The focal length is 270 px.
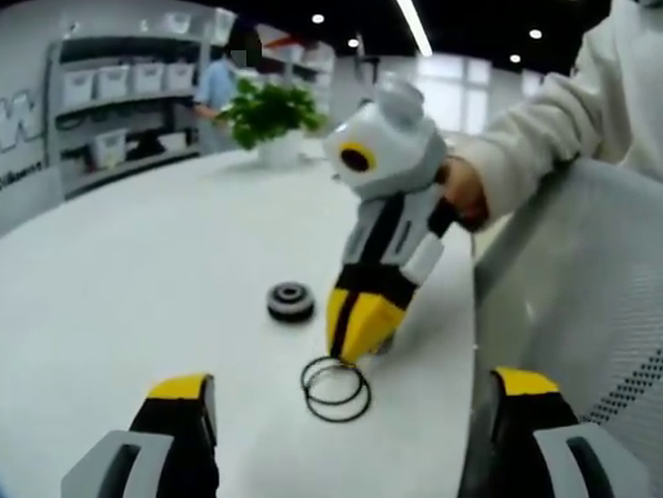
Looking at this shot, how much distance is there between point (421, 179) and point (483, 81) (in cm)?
498.2

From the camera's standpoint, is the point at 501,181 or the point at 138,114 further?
the point at 138,114

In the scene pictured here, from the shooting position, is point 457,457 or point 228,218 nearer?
point 457,457

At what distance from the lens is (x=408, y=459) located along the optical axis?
0.121 meters

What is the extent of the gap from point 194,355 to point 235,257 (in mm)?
162

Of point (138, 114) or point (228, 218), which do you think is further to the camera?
point (138, 114)

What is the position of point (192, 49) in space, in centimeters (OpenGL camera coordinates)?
(-136.7, 190.2, -186.7)

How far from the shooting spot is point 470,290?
27.7 centimetres

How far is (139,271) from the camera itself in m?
0.289

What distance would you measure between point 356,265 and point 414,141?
0.098 metres

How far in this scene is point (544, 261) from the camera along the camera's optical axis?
0.224 metres

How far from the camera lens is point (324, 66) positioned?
3.944 m

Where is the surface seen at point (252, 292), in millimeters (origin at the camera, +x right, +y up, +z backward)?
(-81, -44, -270)

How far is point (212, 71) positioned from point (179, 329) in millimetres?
1730

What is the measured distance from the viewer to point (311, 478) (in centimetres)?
11.2

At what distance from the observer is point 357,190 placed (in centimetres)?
21.5

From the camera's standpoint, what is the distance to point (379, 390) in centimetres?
17.0

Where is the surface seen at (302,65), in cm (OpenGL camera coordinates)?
(-46.6, 271.6, -339.3)

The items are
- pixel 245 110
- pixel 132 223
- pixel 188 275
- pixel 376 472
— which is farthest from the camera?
pixel 245 110

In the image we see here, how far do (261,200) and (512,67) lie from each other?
5.115 metres

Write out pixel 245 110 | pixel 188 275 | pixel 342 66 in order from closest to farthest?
pixel 188 275, pixel 245 110, pixel 342 66

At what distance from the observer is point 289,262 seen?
12.80 inches

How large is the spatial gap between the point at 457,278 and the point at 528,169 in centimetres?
15.1
